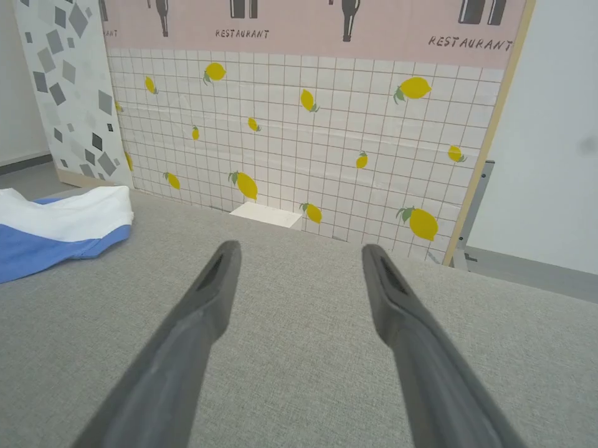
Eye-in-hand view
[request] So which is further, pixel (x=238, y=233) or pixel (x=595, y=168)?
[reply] The more distant is pixel (x=595, y=168).
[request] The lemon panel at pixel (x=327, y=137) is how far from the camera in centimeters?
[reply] Close to 90.1 cm.
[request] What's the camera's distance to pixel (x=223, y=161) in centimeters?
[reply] That's 107.7 cm.
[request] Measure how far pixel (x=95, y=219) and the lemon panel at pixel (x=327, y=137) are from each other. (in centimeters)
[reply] Around 66.2 cm.
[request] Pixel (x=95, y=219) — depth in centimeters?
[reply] It's about 40.6 cm away.
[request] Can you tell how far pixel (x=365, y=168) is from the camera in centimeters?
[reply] Close to 89.9 cm.
